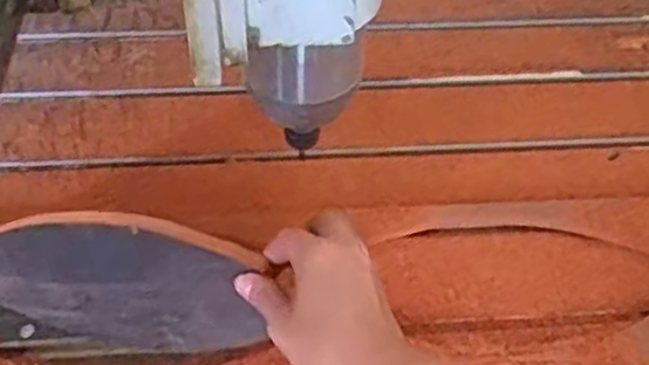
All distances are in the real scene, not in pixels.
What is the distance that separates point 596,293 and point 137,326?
392mm

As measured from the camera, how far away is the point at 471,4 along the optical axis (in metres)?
0.983

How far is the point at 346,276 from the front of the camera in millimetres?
477

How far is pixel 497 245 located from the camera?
0.727 meters

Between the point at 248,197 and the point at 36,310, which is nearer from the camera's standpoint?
the point at 36,310

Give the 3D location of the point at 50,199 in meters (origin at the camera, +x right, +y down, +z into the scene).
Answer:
(-0.257, 0.015, 0.751)

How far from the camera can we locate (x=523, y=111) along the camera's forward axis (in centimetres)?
85.9

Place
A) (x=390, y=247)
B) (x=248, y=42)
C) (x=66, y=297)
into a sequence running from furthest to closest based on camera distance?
(x=390, y=247) → (x=66, y=297) → (x=248, y=42)

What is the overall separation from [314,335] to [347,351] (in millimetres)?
23

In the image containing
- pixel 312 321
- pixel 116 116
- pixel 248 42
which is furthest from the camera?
pixel 116 116

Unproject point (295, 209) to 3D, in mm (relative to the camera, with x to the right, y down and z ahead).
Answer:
(-26, 25, 733)

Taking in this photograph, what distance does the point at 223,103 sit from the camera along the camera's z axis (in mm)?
838

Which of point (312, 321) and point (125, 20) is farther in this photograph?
point (125, 20)

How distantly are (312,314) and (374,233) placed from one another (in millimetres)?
255

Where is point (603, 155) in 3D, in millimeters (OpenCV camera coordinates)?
(282, -28, 799)

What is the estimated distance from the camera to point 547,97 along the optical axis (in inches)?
34.06

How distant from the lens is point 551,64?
0.894 meters

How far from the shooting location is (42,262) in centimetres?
60.6

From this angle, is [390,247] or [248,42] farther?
[390,247]

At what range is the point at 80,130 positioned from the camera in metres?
0.809

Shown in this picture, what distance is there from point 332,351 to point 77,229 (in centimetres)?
22.5

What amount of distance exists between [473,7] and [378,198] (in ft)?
1.167

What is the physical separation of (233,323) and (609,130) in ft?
1.568
